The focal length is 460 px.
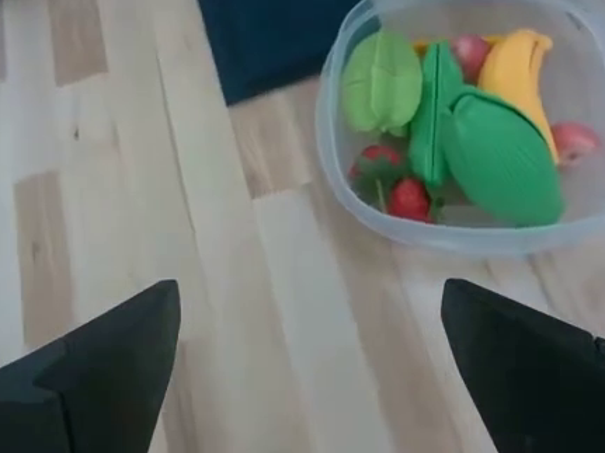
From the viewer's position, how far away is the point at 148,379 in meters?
0.08

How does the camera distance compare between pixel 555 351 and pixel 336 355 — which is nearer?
pixel 555 351

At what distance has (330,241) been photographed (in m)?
0.30

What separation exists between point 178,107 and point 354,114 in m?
0.14

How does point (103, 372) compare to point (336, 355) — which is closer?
point (103, 372)

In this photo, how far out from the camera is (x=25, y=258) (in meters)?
0.32

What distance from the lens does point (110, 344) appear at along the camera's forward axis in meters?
0.07

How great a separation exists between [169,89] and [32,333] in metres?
0.21

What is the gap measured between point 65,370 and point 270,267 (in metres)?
0.24

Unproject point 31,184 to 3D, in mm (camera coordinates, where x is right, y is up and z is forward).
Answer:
(-211, 33, 338)

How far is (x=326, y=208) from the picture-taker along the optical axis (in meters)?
0.31

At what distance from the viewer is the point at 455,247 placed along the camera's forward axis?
25.1 centimetres

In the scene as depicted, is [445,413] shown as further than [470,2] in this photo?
No

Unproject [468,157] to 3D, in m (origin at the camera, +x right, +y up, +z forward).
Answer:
(0.090, 0.038, 0.254)

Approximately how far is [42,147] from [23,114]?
4.0cm

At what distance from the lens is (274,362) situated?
28.6cm

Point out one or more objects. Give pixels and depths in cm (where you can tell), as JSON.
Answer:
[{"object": "round clear plastic container", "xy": [479, 118]}, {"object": "yellow toy banana", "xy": [517, 68], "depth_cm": 28.3}]

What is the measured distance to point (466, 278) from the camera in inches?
11.39
